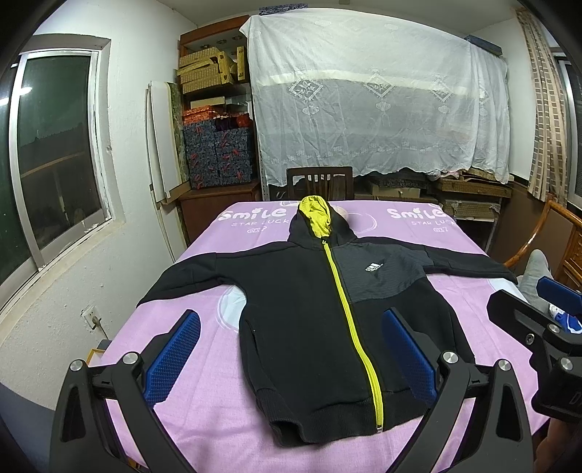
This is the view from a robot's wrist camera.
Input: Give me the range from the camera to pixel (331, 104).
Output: Roughly 108.7 centimeters.
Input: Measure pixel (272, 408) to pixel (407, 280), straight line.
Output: Roughly 34.0 centimeters.
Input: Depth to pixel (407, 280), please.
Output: Roughly 40.2 centimeters.
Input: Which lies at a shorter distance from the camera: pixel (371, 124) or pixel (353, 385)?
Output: Pixel (353, 385).
